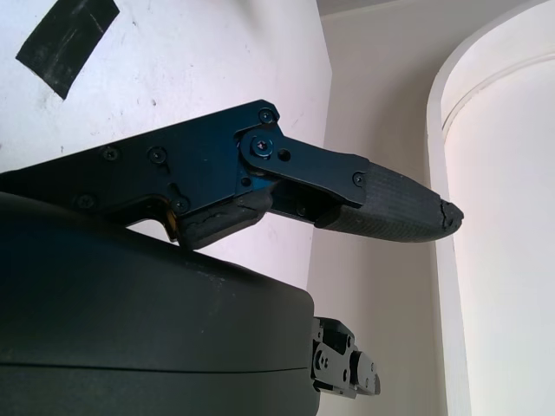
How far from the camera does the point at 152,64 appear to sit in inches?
10.37

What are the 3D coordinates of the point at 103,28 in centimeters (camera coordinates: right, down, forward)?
(-11.8, -11.8, 22.0)

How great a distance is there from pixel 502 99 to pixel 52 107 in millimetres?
1170

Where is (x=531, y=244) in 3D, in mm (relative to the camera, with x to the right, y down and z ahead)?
(582, 85, 797)

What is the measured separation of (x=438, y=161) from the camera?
0.819 meters

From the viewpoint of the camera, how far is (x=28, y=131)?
0.576ft

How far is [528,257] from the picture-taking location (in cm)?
78.5

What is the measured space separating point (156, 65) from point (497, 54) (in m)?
1.073

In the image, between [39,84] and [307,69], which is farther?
[307,69]

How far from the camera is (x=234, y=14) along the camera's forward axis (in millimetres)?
393

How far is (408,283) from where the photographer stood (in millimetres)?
772

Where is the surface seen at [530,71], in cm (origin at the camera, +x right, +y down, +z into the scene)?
(73.5, -41.1, 101.1)

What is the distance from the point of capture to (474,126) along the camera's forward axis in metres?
1.016

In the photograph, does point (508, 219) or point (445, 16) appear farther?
point (445, 16)

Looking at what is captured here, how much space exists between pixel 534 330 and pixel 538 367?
0.073 m

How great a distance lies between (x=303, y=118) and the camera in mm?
677

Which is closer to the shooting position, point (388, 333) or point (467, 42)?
point (388, 333)

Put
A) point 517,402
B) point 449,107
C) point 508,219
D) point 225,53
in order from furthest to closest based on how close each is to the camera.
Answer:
1. point 449,107
2. point 508,219
3. point 517,402
4. point 225,53

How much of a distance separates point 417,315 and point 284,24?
0.640 m

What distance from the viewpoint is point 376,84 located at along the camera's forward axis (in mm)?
1000

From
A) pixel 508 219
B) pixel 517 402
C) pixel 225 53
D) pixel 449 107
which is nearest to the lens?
pixel 225 53

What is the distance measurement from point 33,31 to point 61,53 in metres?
0.016

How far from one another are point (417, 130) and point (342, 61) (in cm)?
31.2
